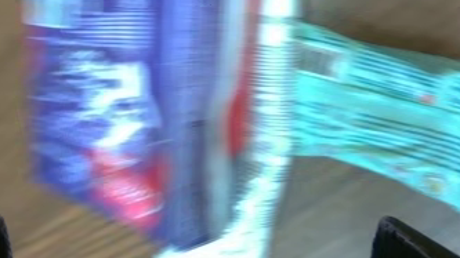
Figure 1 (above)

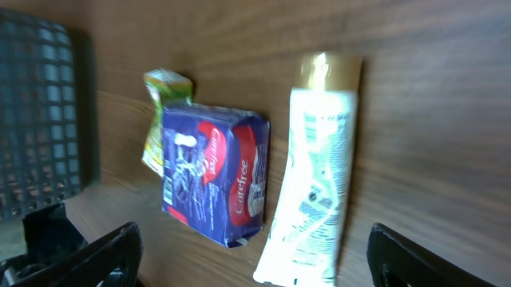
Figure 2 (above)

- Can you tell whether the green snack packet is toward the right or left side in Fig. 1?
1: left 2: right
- 2
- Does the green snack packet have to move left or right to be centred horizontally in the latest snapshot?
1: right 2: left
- 1
